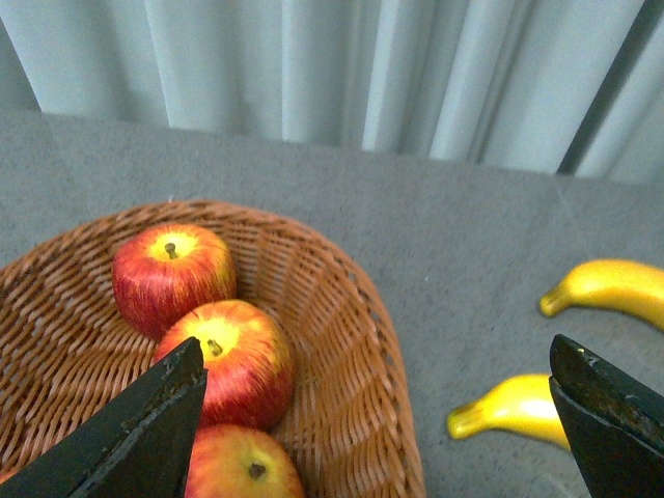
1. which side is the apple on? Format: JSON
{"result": "left"}
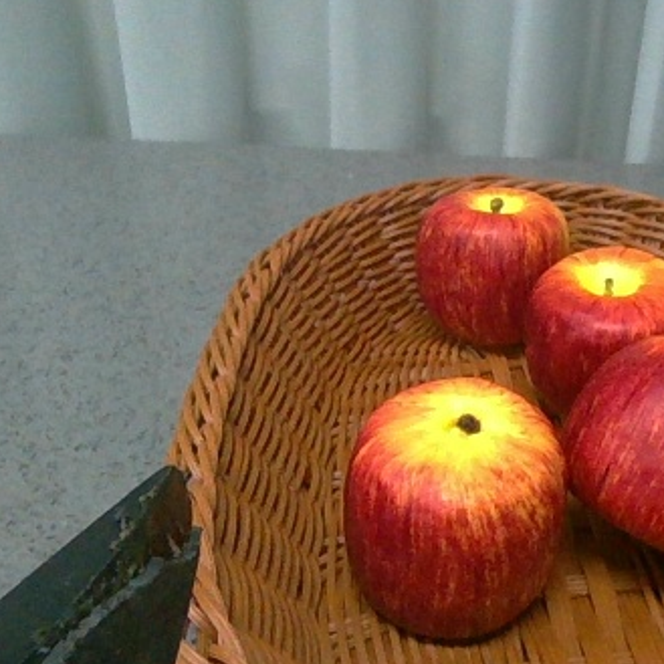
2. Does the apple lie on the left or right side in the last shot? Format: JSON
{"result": "right"}
